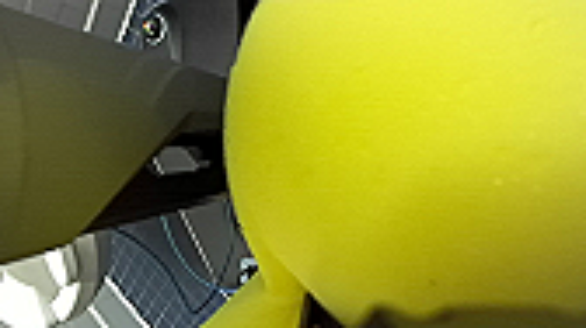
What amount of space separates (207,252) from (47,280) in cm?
37.2

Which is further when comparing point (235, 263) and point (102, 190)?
point (235, 263)

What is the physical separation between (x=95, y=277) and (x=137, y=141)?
575 millimetres

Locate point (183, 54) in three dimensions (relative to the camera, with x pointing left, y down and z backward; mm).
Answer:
(177, -196, -529)

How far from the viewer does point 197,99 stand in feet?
0.500

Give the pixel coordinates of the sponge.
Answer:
(409,148)

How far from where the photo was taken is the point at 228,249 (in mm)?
490

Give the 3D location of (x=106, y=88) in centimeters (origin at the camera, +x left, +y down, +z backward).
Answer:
(6.2, -2.7, -10.5)

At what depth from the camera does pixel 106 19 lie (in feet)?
3.136

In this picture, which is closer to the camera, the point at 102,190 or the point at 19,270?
the point at 102,190

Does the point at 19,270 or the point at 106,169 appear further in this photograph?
the point at 19,270

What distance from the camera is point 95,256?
1.786ft

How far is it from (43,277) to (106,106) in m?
0.705

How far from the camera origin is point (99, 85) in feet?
0.337

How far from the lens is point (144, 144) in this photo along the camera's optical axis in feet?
0.406

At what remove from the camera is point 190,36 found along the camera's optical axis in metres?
0.522

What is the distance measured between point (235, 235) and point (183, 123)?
0.366 metres

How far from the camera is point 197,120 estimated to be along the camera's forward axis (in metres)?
0.157
